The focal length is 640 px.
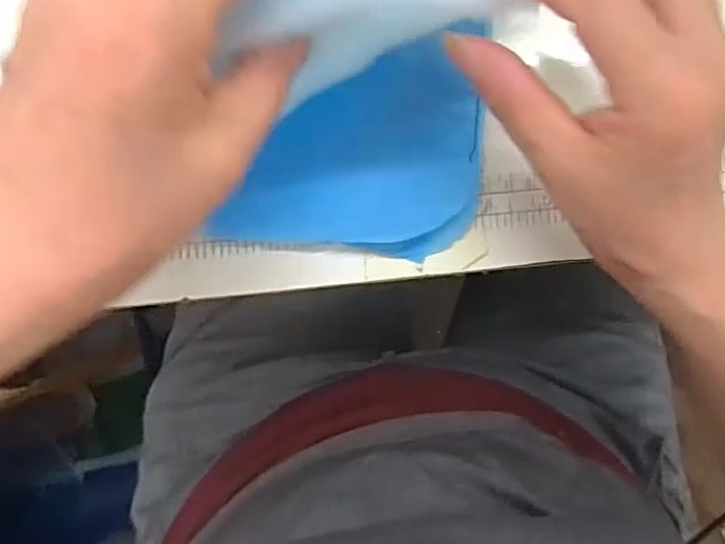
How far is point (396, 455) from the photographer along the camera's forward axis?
0.32 metres

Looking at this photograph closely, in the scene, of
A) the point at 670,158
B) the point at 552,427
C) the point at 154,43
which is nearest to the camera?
the point at 154,43

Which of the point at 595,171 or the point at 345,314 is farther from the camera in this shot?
the point at 345,314

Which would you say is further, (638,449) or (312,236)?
(638,449)

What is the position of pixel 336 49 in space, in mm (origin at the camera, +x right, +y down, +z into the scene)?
(-8, -76, 216)

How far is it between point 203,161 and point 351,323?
29.4cm

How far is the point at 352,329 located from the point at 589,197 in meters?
0.29

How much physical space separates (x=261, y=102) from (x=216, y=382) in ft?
0.94

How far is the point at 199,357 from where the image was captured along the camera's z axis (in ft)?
1.46

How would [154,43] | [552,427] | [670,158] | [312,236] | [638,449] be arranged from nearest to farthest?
1. [154,43]
2. [670,158]
3. [312,236]
4. [552,427]
5. [638,449]

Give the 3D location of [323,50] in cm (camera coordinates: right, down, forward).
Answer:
(-1.2, -7.5, 21.4)

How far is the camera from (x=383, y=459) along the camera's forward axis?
323 millimetres

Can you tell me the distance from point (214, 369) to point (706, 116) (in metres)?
0.35

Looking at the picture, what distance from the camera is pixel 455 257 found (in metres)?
0.27

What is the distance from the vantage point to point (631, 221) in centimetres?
18.8

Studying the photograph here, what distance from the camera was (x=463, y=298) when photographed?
1.808 feet

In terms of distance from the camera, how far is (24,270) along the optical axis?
163 millimetres

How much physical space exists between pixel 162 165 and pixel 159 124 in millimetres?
11

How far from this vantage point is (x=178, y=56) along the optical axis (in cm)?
15.0

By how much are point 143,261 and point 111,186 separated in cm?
2.4

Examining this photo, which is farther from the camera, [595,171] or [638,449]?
[638,449]

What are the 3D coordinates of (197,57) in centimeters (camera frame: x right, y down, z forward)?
(-3.8, -5.1, 15.4)

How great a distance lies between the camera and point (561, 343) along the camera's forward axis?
48.8 cm
